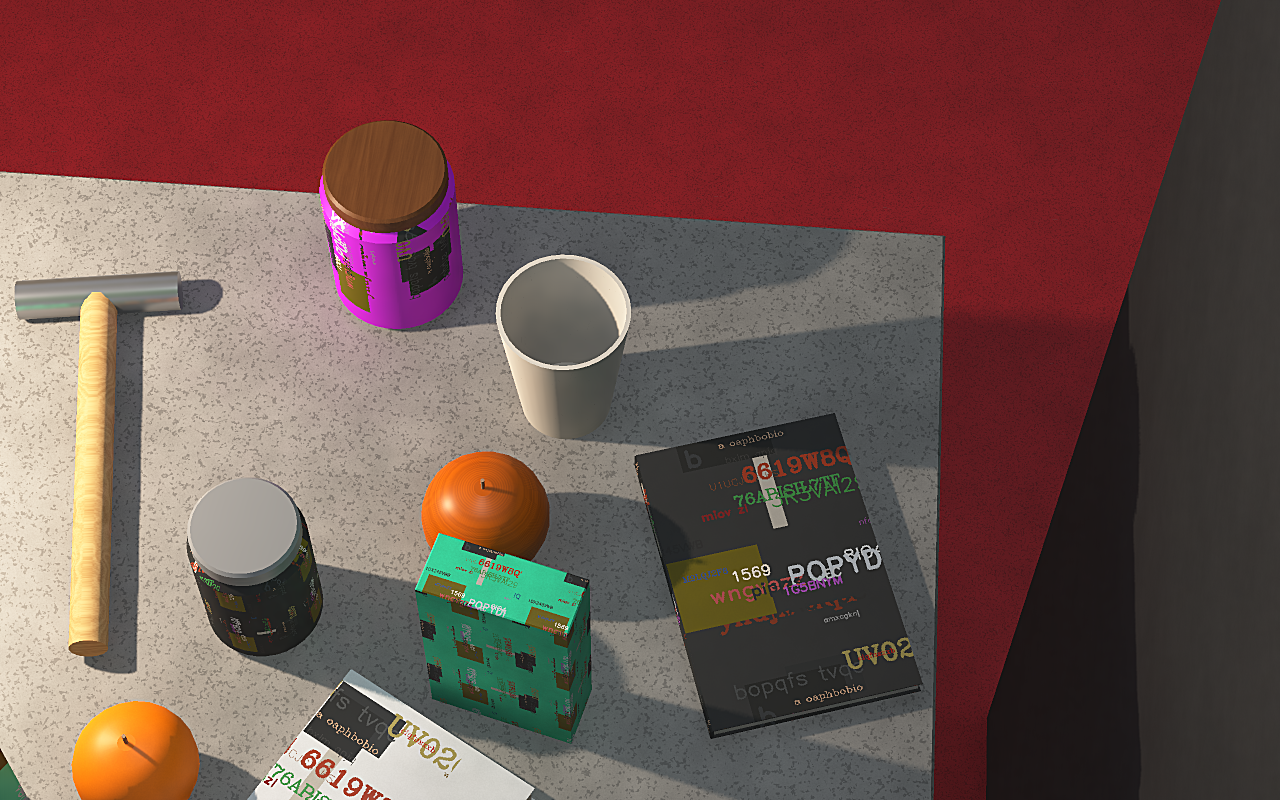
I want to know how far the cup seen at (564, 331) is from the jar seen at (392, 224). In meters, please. 0.14 metres
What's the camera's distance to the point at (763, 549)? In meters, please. 1.66 metres
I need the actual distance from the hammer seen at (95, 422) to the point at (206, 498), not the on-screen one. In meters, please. 0.17 metres
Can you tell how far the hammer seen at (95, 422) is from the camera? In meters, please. 1.69 metres
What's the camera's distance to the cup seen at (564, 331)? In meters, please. 1.71 metres
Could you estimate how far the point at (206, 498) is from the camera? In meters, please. 1.56 metres
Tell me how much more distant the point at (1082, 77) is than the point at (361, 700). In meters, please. 1.36 metres
